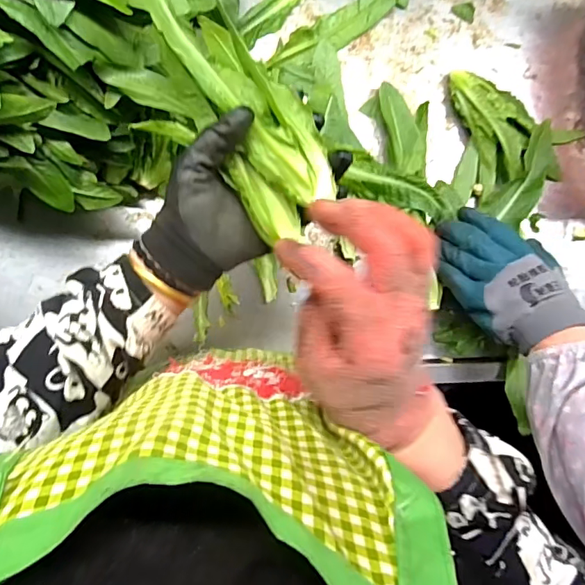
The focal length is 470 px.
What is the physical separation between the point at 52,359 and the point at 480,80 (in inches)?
20.46

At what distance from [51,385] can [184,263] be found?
0.121 meters

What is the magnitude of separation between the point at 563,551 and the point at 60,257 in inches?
19.32

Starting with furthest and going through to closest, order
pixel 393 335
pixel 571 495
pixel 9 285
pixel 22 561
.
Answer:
pixel 9 285 > pixel 571 495 > pixel 393 335 > pixel 22 561

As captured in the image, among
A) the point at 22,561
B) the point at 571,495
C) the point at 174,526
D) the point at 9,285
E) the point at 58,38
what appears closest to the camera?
the point at 22,561

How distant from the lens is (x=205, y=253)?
341 millimetres

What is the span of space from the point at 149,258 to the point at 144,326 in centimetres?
4.9

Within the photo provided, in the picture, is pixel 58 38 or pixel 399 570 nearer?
pixel 399 570

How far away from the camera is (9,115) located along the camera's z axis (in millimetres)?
329

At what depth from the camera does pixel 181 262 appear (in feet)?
1.126

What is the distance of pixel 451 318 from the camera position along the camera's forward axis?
0.541 m

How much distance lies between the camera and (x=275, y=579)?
0.653 feet

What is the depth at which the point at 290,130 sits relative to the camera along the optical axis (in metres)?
0.321

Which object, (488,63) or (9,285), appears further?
(488,63)

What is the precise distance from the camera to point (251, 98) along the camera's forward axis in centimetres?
32.5

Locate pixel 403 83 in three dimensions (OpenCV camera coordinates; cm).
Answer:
(12.9, -24.6, 53.1)

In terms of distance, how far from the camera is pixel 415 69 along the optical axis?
20.89 inches

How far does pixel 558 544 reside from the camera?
346 millimetres

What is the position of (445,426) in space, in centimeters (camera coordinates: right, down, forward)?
(9.4, 8.0, 31.4)

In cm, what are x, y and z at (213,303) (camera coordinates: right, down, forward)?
(-8.6, 1.0, 50.6)

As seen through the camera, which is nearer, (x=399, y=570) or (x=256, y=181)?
(x=399, y=570)

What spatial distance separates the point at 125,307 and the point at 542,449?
0.368 metres

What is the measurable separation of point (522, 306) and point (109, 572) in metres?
0.404
